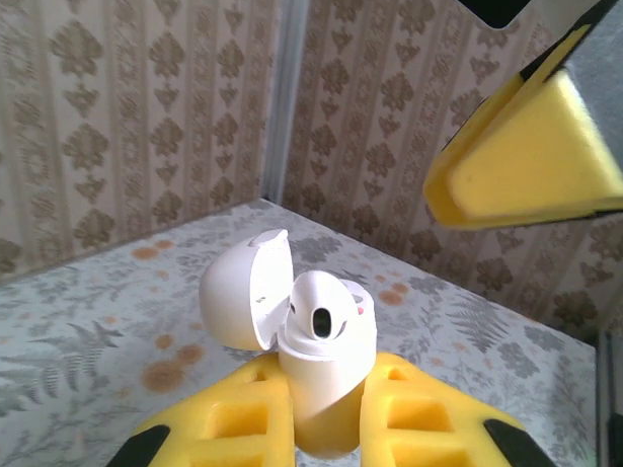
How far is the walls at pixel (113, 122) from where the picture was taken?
It's 611 mm away.
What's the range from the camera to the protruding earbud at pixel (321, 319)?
It's roughly 77 mm from the lens.
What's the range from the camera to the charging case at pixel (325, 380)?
Approximately 74 mm.
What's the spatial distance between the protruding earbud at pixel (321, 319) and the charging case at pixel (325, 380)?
I get 11 mm.
